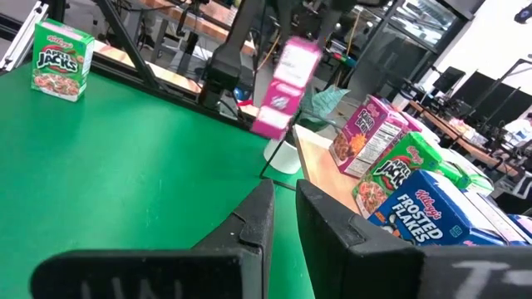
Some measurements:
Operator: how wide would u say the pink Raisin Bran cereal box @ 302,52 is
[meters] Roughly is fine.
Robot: approximately 0.04 meters
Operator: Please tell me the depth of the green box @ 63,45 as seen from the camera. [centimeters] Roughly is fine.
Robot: approximately 46 centimeters
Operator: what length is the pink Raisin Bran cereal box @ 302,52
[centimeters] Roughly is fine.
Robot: approximately 13 centimeters
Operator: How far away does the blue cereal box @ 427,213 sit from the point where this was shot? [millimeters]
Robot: approximately 217 millimeters
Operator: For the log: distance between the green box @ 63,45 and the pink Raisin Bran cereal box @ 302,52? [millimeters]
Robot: approximately 420 millimeters
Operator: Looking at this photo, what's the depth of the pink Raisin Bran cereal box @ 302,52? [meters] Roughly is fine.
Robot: approximately 0.30 meters
